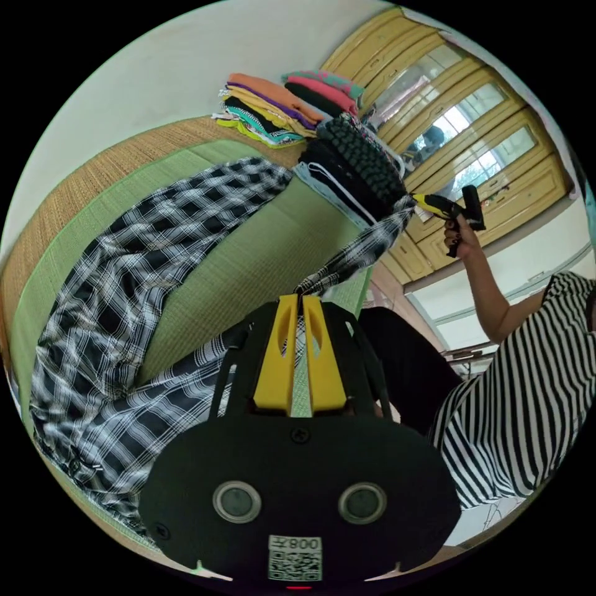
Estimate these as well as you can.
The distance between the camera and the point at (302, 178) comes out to 19 in.
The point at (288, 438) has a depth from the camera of 2 in.
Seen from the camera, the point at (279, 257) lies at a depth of 14 in.
